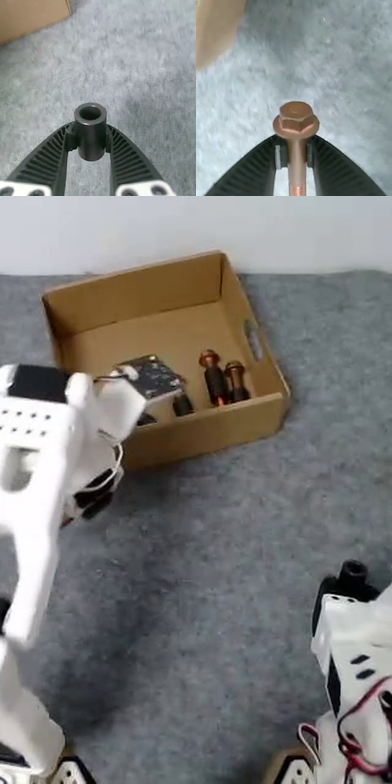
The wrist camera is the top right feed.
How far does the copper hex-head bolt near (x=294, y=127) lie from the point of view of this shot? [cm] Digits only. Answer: 11.0
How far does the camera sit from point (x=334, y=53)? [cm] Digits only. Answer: 17.1
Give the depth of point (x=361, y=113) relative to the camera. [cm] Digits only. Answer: 19.1
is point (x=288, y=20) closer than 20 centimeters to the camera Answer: yes
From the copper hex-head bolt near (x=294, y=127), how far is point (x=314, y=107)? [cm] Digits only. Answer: 8.3
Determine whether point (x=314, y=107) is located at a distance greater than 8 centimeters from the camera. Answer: yes
